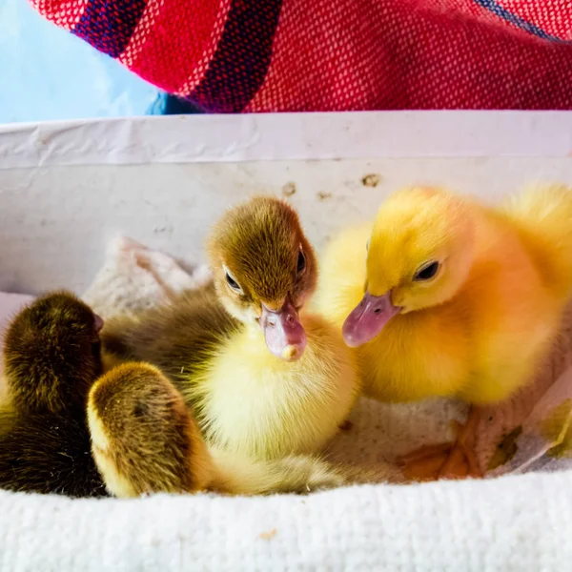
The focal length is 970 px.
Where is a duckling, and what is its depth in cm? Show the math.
Location: (251, 341)
Opposite edges: (220, 219), (279, 458)
Size in the image = √((279 − 220)² + (458 − 219)²) = 246 px
Actual size ≈ 7.5 cm
Distance from the camera = focal length × actual size / size in the image = 970 × 7.5 / 246 = 29.6 cm
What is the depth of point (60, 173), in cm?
37.2
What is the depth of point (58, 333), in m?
0.29
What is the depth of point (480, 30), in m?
0.40
